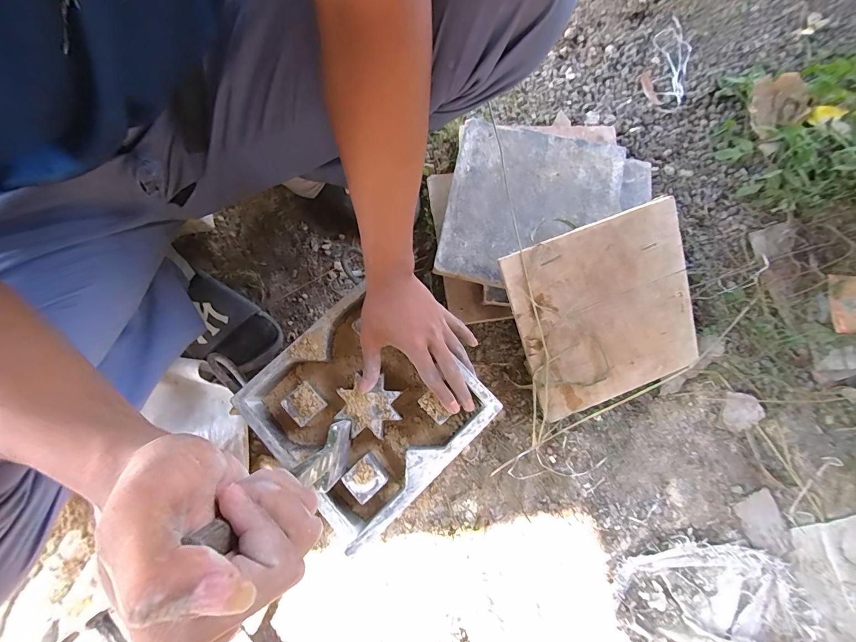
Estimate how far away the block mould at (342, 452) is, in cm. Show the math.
Edges: (322, 516), (477, 377)
True size ≈ 25.3 cm
Size in the image = √((477 - 322)² + (516 - 377)²) = 208 px
Focal length ≈ 370 px
Distance from the camera = focal length × true size / size in the image = 370 × 25.3 / 208 = 45.0 cm
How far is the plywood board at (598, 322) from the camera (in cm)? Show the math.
Edges: (520, 338), (687, 274)
True size ≈ 24.7 cm
Size in the image = √((687 - 520)² + (338 - 274)²) = 179 px
Distance from the camera = focal length × true size / size in the image = 370 × 24.7 / 179 = 51.1 cm
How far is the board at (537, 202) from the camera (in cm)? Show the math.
Edges: (452, 179), (621, 209)
True size ≈ 25.3 cm
Size in the image = √((621 - 452)² + (209 - 179)²) = 172 px
Distance from the camera = focal length × true size / size in the image = 370 × 25.3 / 172 = 54.4 cm
